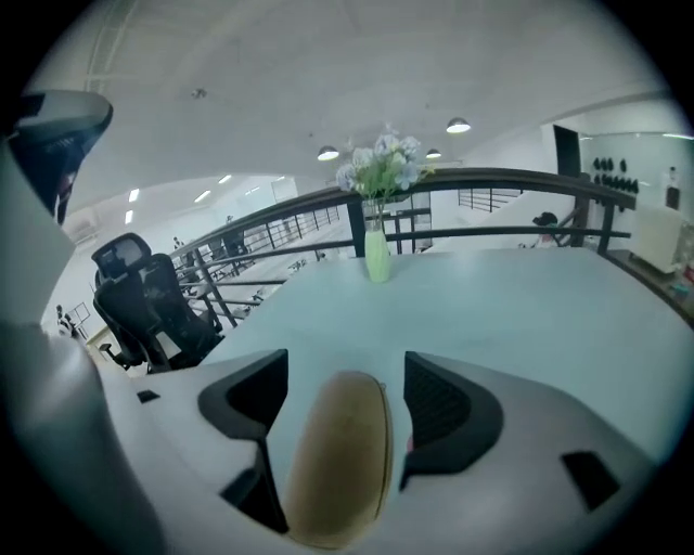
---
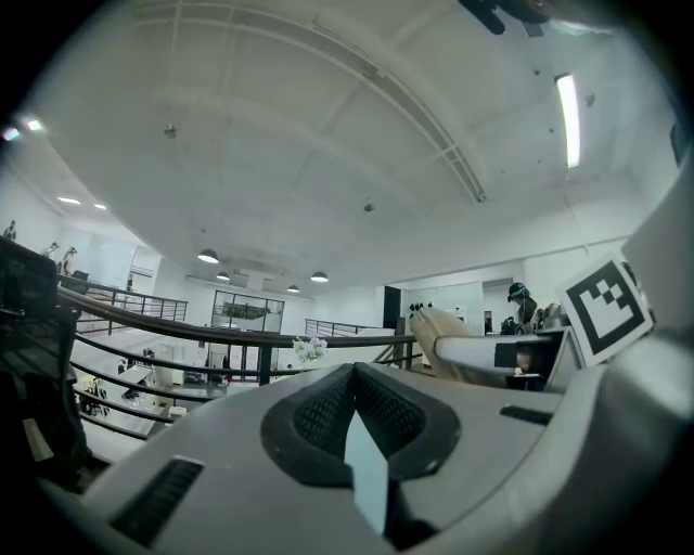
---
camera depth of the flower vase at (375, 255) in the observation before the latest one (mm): 407
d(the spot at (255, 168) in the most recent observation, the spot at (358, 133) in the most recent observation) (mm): 1825
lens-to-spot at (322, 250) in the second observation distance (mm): 4896
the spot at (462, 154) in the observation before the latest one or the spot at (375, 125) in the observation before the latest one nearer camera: spot at (375, 125) in the observation before the latest one
